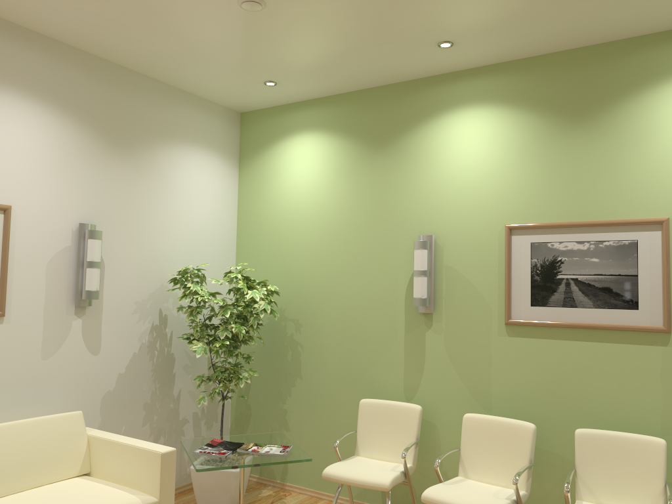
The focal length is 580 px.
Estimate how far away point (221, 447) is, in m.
3.864
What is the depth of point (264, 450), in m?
3.871
